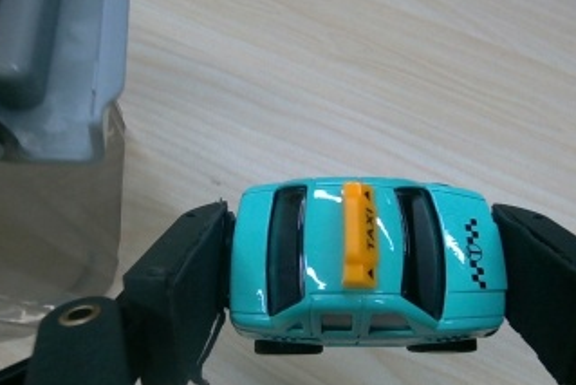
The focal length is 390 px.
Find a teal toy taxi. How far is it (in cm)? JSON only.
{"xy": [369, 261], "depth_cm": 7.5}
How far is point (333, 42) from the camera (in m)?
0.26
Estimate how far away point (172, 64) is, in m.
0.24
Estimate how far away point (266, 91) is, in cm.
23.6
